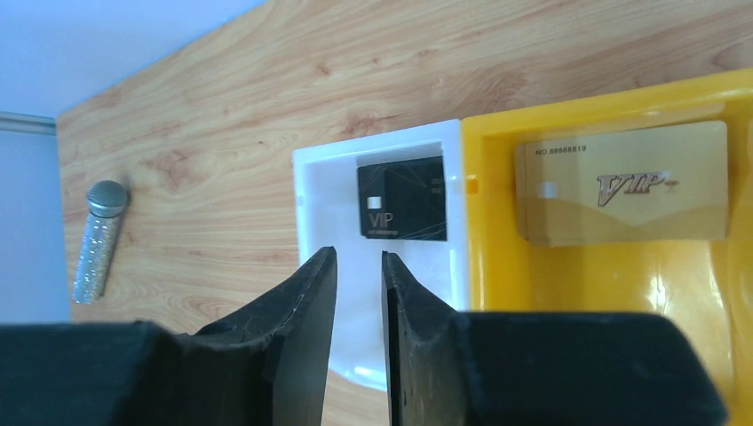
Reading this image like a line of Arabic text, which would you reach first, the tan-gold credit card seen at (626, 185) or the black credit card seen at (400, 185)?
the tan-gold credit card
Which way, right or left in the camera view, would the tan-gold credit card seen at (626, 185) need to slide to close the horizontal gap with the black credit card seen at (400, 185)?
left
